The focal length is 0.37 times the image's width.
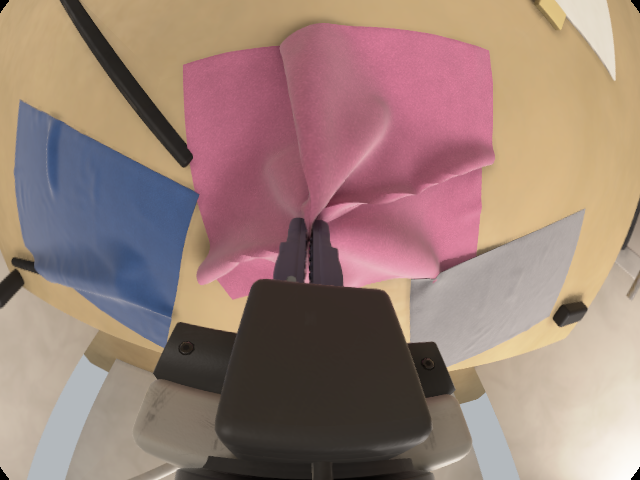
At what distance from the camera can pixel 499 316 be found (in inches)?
15.22

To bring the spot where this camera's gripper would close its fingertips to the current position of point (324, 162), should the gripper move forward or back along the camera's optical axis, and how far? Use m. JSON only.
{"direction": "back", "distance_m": 0.028}

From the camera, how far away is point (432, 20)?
0.521 ft

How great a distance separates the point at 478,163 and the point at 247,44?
282mm

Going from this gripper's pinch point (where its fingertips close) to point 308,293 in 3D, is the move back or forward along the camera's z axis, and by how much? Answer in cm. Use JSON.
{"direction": "back", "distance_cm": 12.1}

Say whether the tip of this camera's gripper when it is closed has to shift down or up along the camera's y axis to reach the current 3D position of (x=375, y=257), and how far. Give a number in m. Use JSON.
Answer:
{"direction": "down", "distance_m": 0.024}

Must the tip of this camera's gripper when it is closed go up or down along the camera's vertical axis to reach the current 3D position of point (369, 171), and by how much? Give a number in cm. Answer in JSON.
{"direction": "up", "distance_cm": 5.3}

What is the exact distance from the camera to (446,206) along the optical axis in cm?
26.7

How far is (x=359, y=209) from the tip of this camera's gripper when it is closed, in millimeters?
58

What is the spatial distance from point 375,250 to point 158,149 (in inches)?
10.60

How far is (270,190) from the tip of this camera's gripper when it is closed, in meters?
0.08

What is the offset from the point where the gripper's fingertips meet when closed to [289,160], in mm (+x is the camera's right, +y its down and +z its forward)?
(-18, -61, 27)

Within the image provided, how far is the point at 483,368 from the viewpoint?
68.41 inches

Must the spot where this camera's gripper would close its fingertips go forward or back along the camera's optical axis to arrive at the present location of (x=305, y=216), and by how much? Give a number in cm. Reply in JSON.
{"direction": "back", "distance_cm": 2.8}

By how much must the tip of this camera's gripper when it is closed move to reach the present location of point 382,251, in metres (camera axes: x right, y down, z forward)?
(0.066, 0.018, 0.046)

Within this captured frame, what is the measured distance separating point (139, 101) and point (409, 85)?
0.30 m

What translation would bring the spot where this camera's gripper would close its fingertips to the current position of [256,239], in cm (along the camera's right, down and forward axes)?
(-5.0, 0.7, 4.3)

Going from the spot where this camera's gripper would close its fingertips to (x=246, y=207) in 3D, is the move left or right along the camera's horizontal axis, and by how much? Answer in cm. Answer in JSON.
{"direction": "left", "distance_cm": 7.0}

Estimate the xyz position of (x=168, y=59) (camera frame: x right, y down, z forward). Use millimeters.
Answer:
(-170, -202, 171)

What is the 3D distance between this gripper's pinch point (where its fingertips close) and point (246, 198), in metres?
0.11
